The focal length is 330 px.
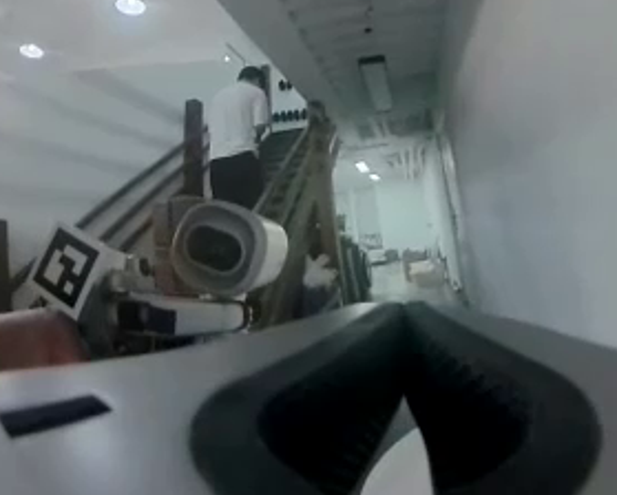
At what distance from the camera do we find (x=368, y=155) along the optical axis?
5.000 metres

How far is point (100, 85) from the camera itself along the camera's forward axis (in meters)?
2.534

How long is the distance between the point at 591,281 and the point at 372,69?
217.0 centimetres

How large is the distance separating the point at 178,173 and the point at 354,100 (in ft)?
7.338

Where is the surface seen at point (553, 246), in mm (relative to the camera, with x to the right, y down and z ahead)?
(880, 51, 1029)

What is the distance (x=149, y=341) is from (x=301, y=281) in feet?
7.610

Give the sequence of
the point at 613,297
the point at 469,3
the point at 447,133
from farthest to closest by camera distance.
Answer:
the point at 447,133, the point at 469,3, the point at 613,297

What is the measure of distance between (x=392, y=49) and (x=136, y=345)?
3029 mm

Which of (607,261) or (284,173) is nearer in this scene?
(607,261)

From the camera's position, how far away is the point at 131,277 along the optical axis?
1.061 feet

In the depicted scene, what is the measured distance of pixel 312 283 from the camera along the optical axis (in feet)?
8.727

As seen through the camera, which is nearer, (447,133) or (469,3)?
(469,3)

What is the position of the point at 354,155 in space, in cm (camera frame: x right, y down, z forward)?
(69.7, -141.1, 504.3)

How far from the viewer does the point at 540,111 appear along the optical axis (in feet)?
2.860

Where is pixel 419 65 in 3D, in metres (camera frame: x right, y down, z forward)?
(1.083, -1.834, 2.884)

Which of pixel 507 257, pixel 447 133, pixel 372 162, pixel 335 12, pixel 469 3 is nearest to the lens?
pixel 469 3

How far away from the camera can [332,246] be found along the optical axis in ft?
9.818

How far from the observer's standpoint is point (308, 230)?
9.067ft

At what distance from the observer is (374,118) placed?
4327mm

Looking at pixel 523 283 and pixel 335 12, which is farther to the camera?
pixel 335 12

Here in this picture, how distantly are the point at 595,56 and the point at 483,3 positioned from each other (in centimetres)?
96.4

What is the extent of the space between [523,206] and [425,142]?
3702 mm

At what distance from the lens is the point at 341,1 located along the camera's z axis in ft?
6.042
